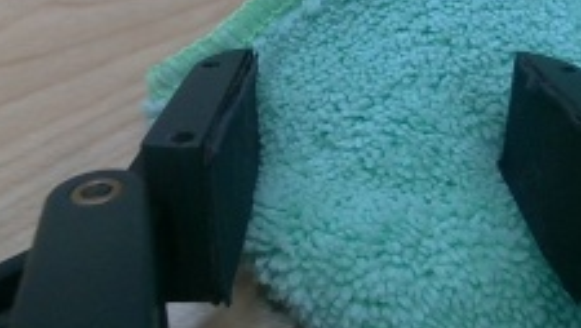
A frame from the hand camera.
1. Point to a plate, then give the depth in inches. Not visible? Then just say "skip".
skip
2. What is the distance between the point at x=326, y=60 and the point at x=313, y=19, measured point to point? Use inches.
0.4
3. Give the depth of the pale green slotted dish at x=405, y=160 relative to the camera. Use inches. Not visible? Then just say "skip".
skip
4. Give the 3D distance separating the point at x=29, y=50 and the towel at x=409, y=29. Use inches. Not visible? Then just say "skip".
3.1
5. Which sits further from the lens, the point at x=63, y=86 or the point at x=305, y=285?
point at x=63, y=86
